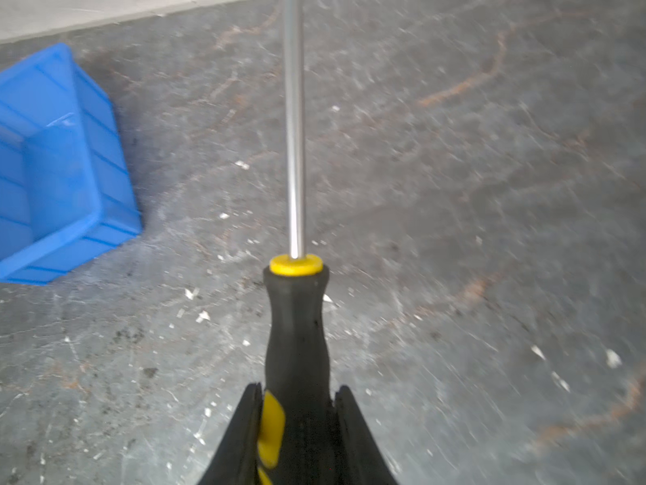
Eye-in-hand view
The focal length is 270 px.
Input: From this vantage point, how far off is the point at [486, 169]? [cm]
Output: Approximately 24.7 centimetres.
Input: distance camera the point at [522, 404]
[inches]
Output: Approximately 8.1 inches.
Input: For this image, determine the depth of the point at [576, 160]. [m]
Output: Approximately 0.242 metres.
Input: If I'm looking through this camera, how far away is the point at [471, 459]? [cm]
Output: Approximately 20.0 centimetres.
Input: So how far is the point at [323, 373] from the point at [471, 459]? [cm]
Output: Approximately 19.7 centimetres.
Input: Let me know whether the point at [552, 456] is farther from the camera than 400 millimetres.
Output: Nope.
